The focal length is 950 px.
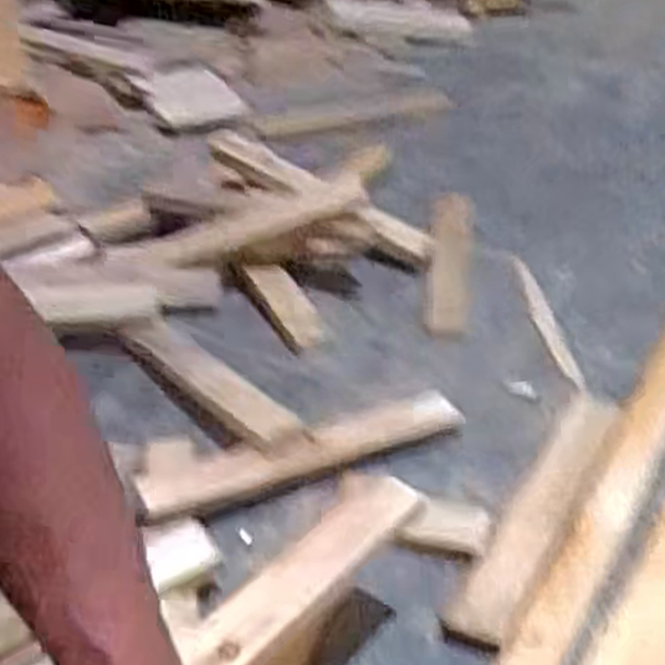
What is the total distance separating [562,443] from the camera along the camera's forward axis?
2.605 feet

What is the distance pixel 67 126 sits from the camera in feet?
4.198

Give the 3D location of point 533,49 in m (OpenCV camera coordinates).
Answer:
(0.333, -0.467, 1.596)

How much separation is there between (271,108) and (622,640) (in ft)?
3.427

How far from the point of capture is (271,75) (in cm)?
148.0

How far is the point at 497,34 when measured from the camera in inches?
65.21

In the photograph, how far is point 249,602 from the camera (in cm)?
53.1

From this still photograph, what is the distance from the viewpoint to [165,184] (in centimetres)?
113.9

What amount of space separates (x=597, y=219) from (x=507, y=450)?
16.20 inches

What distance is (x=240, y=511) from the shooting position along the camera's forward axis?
748 millimetres

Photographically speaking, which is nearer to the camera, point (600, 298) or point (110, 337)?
point (110, 337)

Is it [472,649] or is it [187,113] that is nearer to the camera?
[472,649]

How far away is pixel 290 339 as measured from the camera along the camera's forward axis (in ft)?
3.086

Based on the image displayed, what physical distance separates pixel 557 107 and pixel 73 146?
69.6cm

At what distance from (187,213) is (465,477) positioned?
0.465 meters

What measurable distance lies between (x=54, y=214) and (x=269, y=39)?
59.1 cm

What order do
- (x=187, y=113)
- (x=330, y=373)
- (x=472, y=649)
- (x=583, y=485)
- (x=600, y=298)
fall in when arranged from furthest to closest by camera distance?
(x=187, y=113), (x=600, y=298), (x=330, y=373), (x=583, y=485), (x=472, y=649)

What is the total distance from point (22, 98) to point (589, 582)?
978mm

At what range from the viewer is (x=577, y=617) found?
637 millimetres

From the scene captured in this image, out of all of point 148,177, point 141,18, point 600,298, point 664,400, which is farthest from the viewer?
point 141,18

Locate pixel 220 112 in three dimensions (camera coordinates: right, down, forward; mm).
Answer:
(-157, -309, 1363)

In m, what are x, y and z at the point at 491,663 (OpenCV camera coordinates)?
(0.105, 0.218, 0.614)

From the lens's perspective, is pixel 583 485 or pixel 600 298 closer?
pixel 583 485
